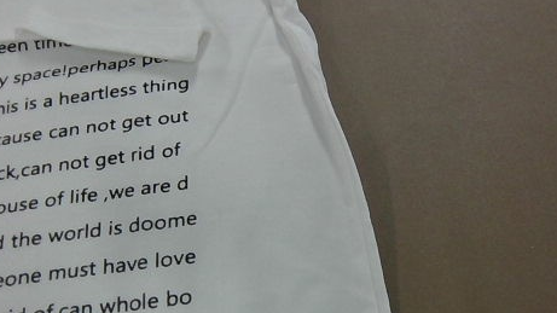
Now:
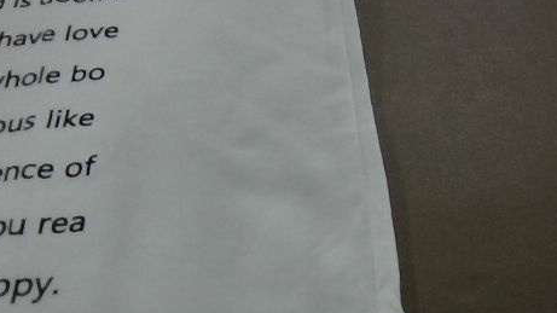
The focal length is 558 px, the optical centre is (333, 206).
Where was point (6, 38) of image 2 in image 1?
[109, 265]
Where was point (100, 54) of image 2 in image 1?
[185, 280]
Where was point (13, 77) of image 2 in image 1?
[123, 303]
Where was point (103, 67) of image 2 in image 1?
[189, 291]
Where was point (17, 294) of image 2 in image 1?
out of view
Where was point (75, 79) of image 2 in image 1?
[170, 303]
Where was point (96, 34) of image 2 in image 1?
[179, 260]
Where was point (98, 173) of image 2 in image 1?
out of view
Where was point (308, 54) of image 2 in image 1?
[343, 277]
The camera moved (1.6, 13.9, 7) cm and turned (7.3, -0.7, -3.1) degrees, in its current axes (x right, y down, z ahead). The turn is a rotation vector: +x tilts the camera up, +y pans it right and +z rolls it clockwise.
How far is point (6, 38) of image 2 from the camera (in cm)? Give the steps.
Same point in image 1: (109, 265)
Lens distortion: small
Corrected for the turn = (109, 265) rotated by (-7.3, 0.7, 3.1) degrees = (108, 325)
Shift in y = 325 − 38 = 287 px
Pixels from centre = 325 − 206 = 119 px
Depth = (focal length × move down − pixels from centre × move ahead) / shift = (558 × 13.9 − 119 × 7) / 287 = (7756.2 − 833) / 287 = 6923.2 / 287 = 24.1 cm
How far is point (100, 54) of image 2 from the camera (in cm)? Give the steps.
Same point in image 1: (185, 280)
Lens distortion: small
Corrected for the turn = (185, 280) rotated by (-7.3, 0.7, 3.1) degrees = (183, 345)
Shift in y = 345 − 54 = 291 px
Pixels from centre = 345 − 206 = 139 px
Depth = (focal length × move down − pixels from centre × move ahead) / shift = (558 × 13.9 − 139 × 7) / 291 = (7756.2 − 973) / 291 = 6783.2 / 291 = 23.3 cm
